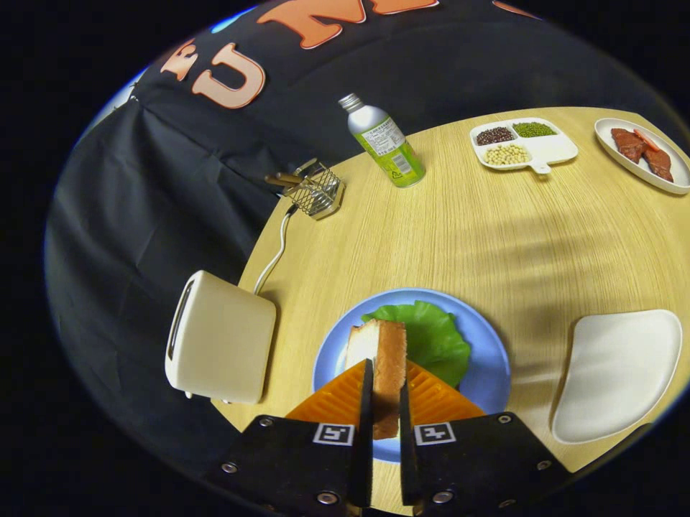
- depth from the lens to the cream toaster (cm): 29
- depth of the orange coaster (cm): orange coaster not found
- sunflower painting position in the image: not in this picture
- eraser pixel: not found
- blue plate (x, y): column 491, row 366
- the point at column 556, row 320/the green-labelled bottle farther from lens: green-labelled bottle
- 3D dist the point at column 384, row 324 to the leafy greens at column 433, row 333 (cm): 8
